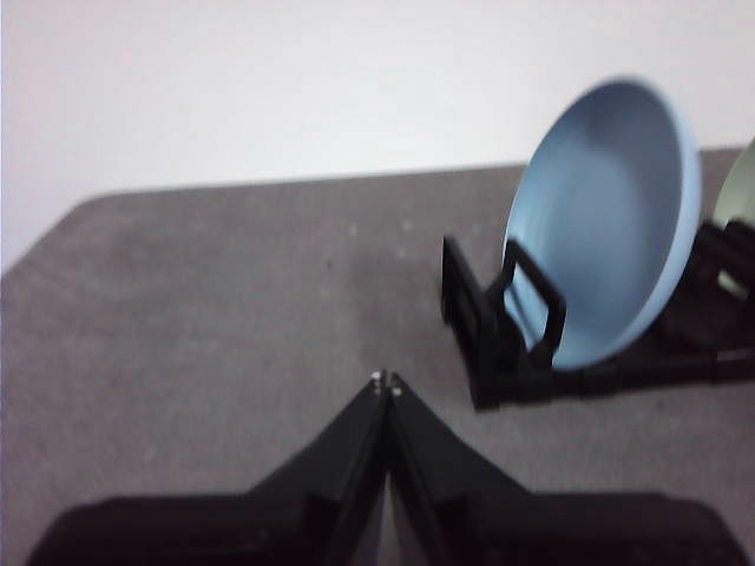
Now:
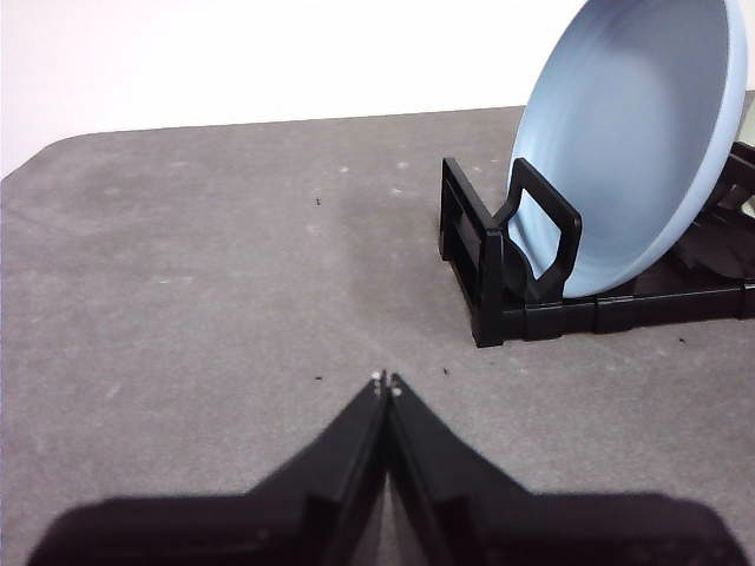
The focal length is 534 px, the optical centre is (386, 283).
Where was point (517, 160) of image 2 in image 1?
[510, 240]
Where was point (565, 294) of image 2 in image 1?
[554, 366]
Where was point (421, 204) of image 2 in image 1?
[425, 267]
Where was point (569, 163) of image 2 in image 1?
[557, 240]
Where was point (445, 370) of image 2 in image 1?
hidden
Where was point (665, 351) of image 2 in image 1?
[645, 417]
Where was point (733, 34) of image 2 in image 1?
[689, 156]
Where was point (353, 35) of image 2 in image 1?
[361, 104]
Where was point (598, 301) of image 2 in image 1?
[584, 371]
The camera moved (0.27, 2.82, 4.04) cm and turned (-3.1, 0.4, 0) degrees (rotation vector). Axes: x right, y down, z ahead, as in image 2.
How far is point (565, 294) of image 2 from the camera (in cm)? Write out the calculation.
Match in image 1: (554, 366)
Lens distortion: small
Corrected for the turn = (554, 366) rotated by (3.1, -0.4, 0) degrees = (549, 336)
Parallax in y = 336 - 294 = 42 px
Pixels from centre = 336 - 283 = 53 px
Depth = (focal length · move down - pixels from centre · move ahead) / parallax = (534 · 2.82 - 53 · 4.04) / 42 = (1505.88 - 214.12) / 42 = 1291.76 / 42 = 30.8 cm
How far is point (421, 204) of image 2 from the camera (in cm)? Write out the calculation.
Match in image 1: (425, 267)
Lens distortion: small
Corrected for the turn = (425, 267) rotated by (3.1, -0.4, 0) degrees = (421, 238)
Parallax in y = 238 - 204 = 34 px
Pixels from centre = 238 - 283 = -45 px
Depth = (focal length · move down - pixels from centre · move ahead) / parallax = (534 · 2.82 - (-45) · 4.04) / 34 = (1505.88 - (-181.8)) / 34 = 1687.68 / 34 = 49.6 cm
